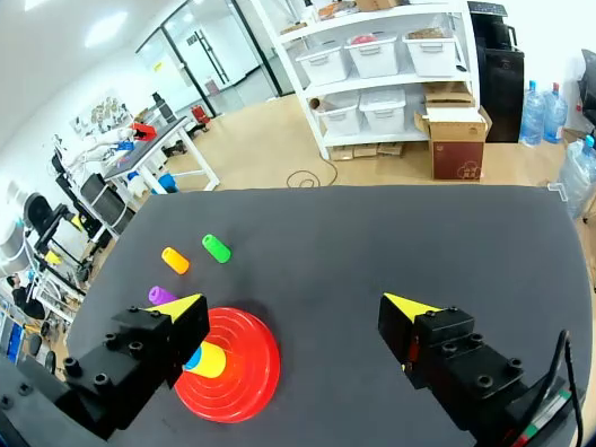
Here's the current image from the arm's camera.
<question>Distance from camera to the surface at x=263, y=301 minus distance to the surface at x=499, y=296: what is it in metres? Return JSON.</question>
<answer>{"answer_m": 0.134}</answer>
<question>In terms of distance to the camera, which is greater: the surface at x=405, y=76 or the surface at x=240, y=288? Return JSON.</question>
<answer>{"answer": "surface at x=405, y=76"}</answer>
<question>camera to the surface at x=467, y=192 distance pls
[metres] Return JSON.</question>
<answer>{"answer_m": 0.312}</answer>
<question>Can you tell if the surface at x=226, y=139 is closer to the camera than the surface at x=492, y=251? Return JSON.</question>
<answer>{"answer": false}</answer>
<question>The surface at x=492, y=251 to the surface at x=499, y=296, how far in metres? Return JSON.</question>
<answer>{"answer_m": 0.066}</answer>
